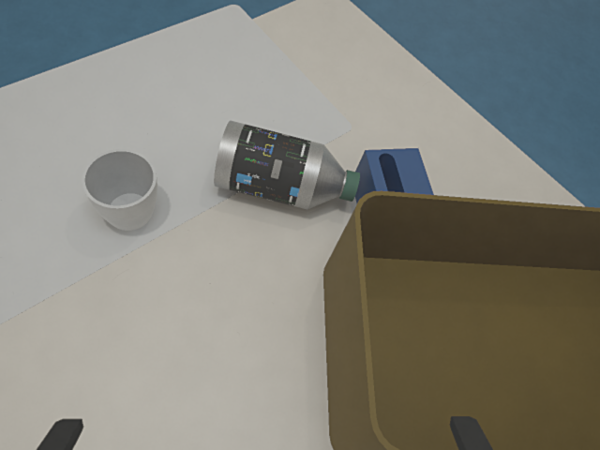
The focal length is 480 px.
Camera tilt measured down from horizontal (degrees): 60°
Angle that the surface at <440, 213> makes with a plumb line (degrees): 0°
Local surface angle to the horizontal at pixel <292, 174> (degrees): 41°
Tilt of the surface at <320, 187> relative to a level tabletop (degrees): 61°
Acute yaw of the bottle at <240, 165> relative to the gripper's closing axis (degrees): 11°
